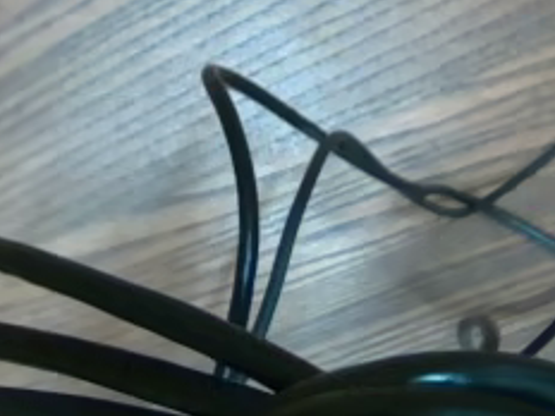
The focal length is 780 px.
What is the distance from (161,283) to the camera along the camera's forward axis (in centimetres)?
33.5

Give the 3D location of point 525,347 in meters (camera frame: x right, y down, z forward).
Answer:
(0.108, 0.062, 0.351)

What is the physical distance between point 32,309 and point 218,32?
0.478ft

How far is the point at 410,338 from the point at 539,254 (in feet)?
0.223

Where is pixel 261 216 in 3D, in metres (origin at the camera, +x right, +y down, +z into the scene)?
(-0.008, 0.004, 0.340)

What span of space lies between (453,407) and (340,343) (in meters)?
0.264

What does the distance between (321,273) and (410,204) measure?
4.9 centimetres

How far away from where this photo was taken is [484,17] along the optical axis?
0.350 m

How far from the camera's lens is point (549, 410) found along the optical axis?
0.086 metres

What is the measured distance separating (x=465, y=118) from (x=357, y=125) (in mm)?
48

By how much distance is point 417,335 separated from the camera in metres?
0.347

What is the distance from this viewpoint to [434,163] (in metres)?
0.348

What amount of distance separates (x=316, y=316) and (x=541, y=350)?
0.101 metres

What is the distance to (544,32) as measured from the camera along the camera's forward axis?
0.353 m

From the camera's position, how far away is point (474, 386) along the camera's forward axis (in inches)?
3.32

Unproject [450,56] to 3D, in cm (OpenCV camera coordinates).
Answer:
(7.5, -6.6, 34.9)

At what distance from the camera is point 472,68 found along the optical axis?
1.147 ft

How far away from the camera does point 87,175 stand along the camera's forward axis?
333 mm
